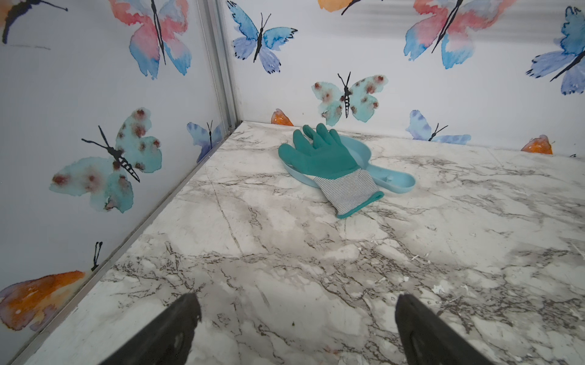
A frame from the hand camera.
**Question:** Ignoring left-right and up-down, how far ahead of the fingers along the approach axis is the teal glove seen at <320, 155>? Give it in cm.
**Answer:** 24.9 cm in the pointing direction.

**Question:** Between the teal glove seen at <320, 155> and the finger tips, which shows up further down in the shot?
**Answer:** The finger tips are further down in the shot.

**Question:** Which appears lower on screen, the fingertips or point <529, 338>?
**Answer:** In the shot, point <529, 338> appears lower than the fingertips.

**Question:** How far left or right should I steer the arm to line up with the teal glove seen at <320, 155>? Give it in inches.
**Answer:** Should be 1.6 in right.

